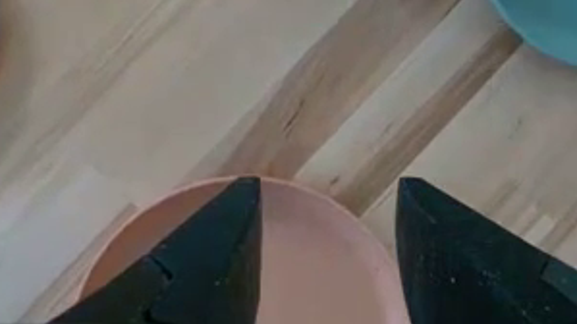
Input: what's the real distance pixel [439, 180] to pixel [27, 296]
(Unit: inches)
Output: about 9.5in
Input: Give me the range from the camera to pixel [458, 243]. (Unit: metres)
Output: about 0.080m
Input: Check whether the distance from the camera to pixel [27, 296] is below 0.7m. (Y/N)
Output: Y
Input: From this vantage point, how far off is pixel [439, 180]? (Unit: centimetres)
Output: about 36.7cm
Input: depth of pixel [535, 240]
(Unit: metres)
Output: about 0.375m
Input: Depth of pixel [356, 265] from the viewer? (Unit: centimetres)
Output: about 36.6cm
